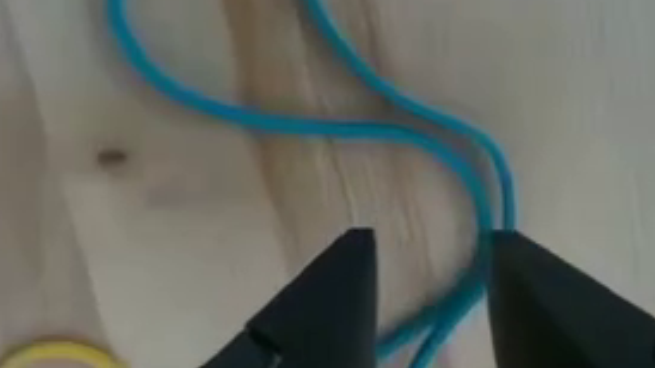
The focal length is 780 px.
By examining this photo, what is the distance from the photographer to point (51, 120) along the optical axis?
129 mm

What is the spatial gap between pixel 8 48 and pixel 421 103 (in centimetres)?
6.7

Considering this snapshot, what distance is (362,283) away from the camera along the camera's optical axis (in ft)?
0.293

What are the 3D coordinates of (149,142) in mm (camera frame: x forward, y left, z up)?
(131, 29, 7)

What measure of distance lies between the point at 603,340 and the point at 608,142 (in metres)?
0.073

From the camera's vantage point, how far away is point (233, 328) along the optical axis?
0.465 ft

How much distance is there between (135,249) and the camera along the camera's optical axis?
13.6 centimetres

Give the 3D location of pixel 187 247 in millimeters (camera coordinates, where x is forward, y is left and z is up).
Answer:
(137, 24, -11)

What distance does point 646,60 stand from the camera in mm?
134

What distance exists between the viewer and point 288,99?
5.15 inches

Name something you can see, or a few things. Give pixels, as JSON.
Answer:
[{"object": "blue band", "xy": [309, 72]}]

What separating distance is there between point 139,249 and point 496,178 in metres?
0.063

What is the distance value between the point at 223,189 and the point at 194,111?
0.047 ft

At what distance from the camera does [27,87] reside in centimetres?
12.7

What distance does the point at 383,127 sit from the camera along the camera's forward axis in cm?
13.3
